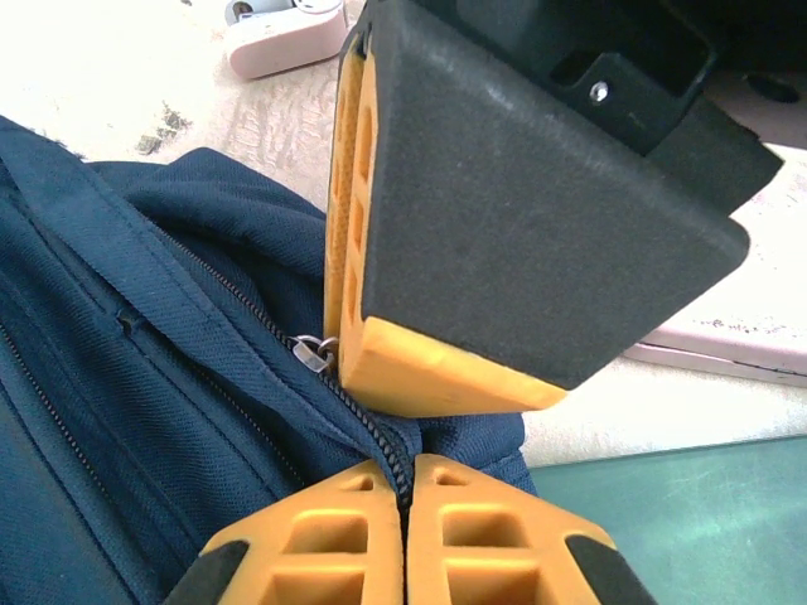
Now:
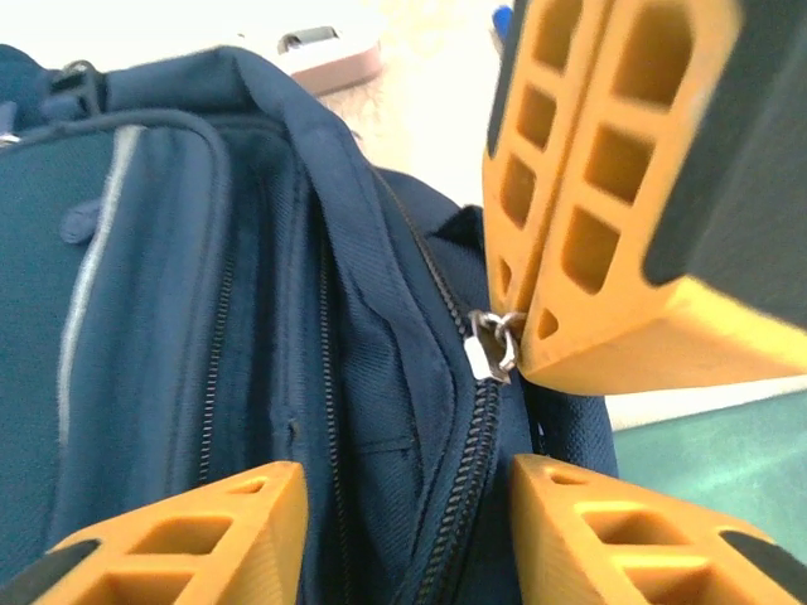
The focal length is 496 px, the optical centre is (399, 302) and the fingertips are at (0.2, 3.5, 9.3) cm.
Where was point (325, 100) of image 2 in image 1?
[281, 80]
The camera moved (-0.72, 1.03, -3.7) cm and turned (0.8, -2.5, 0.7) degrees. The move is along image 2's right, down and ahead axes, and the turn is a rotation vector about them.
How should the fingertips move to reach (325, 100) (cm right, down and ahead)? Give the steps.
Match in image 1: (281, 80)
Lens distortion: small
With the camera's turn undone = (281, 80) rotated by (-0.8, 2.5, -0.7) degrees = (302, 92)
Disparity in x = 302 − 325 = -23 px
Pixels from centre = 302 − 399 = -97 px
Depth = (focal length × move right − pixels from centre × move ahead) / disparity = (496 × (-0.72) − (-97) × (-3.7)) / (-23) = (-357.12 − 358.9) / (-23) = -716.02 / (-23) = 31.1 cm
Right of the camera = (x − centre x) × depth / focal length = (325 − 399) × 31.1 / 496 = -4.6 cm
Down from the camera = (y − centre y) × depth / focal length = (100 − 302) × 31.1 / 496 = -12.7 cm
From the fingertips = (right, down, depth) − fingertips = (-4.6, -12.7, 31.1) − (0.2, 3.5, 9.3) = (-4.8, -16.2, 21.8) cm
Between the fingers? no
